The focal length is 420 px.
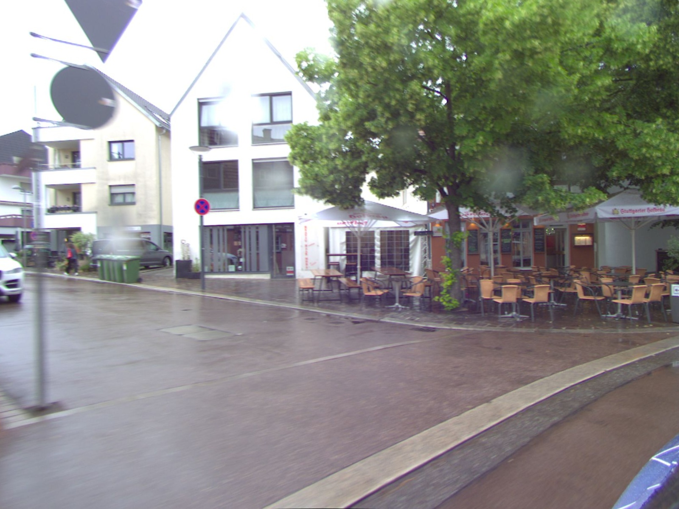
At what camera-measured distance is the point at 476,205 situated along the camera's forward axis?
10.2 meters

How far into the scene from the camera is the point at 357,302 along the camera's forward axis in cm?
1173

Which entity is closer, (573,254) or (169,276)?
(573,254)

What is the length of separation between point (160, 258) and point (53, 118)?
72.6ft

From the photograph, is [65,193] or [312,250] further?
[65,193]

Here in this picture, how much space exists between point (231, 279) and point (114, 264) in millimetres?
4909

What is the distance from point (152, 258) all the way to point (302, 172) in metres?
16.4

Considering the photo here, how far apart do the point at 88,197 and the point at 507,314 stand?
2748cm

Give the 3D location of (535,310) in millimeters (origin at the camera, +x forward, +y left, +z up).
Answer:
(8651, -3954, -1081)

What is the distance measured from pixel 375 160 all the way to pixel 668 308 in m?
7.53

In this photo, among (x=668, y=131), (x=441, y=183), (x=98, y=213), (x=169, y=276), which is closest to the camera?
(x=668, y=131)

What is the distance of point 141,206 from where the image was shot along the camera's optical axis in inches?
1060

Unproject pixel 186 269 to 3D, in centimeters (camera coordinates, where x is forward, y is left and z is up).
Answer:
(1848, 676, -65)

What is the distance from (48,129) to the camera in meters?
3.66

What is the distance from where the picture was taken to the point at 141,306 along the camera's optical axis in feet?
34.4

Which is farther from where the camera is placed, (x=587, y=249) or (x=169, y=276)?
(x=169, y=276)

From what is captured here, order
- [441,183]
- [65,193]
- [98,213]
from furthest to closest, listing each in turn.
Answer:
[65,193] → [98,213] → [441,183]

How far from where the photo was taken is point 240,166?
60.8ft

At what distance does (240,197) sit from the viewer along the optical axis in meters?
18.5

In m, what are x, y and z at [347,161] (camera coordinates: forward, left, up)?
(10.67, -0.20, 2.26)

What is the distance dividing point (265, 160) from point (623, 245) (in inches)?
745

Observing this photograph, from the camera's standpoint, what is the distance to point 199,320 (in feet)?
28.2

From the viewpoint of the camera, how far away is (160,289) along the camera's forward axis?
48.6ft
